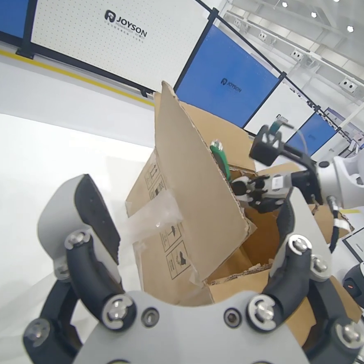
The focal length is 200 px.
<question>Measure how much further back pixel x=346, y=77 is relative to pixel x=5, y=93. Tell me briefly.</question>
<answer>It's 3.55 m deeper.</answer>
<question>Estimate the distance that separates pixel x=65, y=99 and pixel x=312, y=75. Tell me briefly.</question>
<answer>6.16 m</answer>
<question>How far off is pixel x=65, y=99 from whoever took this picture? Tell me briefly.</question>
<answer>Roughly 1.62 m from the viewpoint.</answer>
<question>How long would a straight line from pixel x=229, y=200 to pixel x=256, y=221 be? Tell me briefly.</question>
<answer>Around 0.40 m, point to point.</answer>
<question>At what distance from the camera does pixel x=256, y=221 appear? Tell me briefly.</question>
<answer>Maybe 0.50 m.</answer>
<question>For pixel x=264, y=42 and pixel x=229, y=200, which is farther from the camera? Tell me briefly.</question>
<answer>pixel x=264, y=42</answer>
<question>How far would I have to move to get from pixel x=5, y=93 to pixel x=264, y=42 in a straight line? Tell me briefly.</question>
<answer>6.03 m</answer>
